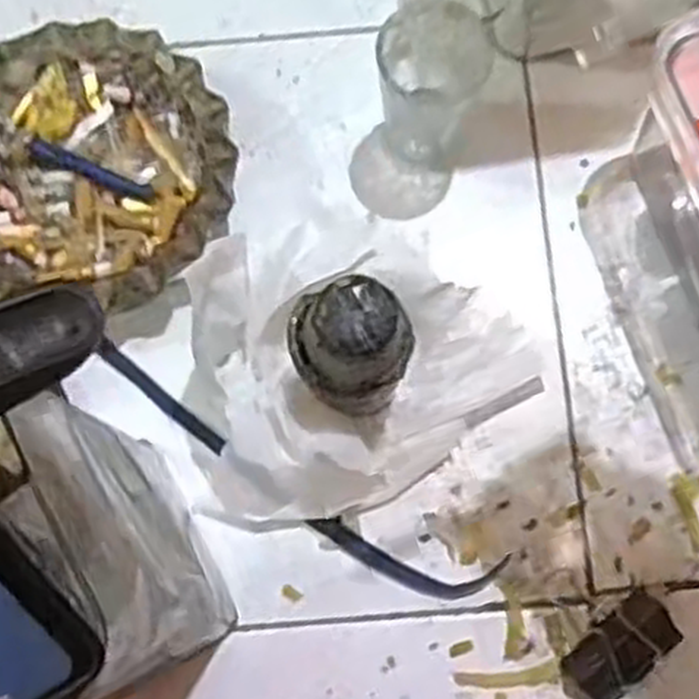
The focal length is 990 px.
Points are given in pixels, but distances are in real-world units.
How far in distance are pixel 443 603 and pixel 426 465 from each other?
0.06m

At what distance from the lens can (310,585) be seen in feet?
1.52

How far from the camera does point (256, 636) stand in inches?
17.98

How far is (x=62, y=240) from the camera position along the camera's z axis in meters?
0.48

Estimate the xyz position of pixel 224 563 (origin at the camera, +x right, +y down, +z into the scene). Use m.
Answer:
(-0.059, 0.101, 0.464)

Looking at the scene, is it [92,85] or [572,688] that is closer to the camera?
[572,688]

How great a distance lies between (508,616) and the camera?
45.6cm

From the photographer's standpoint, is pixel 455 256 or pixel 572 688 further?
pixel 455 256

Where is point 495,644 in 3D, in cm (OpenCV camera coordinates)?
(6.7, 13.5, 45.4)

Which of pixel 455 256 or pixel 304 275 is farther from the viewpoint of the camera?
pixel 455 256

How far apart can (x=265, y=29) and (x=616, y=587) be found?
1.098 ft

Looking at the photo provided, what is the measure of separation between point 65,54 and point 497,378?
26.7 cm

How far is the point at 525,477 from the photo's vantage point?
1.545ft

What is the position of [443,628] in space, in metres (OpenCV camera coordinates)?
(0.044, 0.129, 0.457)

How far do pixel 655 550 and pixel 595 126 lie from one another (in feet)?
0.70

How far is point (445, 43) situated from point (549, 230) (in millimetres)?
108

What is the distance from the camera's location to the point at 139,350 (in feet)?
1.59

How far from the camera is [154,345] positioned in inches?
19.22

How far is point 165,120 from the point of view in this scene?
49.0 cm

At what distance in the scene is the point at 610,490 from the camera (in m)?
0.47

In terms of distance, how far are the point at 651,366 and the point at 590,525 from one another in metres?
0.08
